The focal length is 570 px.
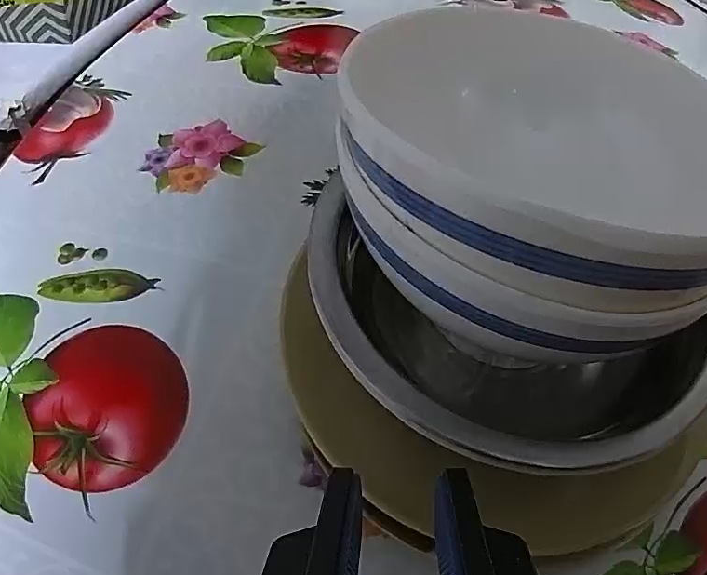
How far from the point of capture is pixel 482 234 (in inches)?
3.82

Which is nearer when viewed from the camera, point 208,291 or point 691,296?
point 691,296

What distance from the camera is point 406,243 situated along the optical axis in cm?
11.2

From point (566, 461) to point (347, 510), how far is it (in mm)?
54

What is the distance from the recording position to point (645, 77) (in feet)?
0.474

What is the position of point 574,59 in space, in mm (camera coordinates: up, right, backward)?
(69, 64, -151)

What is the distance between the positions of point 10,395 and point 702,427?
0.812 ft

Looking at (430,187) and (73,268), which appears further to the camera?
(73,268)

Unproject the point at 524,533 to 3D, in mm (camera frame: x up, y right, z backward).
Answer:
(-65, 45, -138)

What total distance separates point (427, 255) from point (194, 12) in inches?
13.92

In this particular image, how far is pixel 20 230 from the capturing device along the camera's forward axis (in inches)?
9.49

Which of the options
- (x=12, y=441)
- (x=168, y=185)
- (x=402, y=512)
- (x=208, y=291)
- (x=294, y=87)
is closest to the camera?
(x=402, y=512)

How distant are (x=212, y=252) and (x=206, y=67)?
153 mm

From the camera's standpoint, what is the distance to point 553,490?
0.472ft

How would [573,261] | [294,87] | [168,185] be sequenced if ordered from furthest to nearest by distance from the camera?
1. [294,87]
2. [168,185]
3. [573,261]

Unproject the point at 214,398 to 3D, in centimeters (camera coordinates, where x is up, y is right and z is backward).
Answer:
(-3.8, -4.9, -19.2)

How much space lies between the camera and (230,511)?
168 millimetres

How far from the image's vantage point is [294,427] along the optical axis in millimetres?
187

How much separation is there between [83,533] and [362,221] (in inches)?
5.31

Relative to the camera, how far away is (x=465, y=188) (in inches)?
3.65

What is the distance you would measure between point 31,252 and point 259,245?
109mm

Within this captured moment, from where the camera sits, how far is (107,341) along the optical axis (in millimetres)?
205

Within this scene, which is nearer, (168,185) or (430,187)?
(430,187)
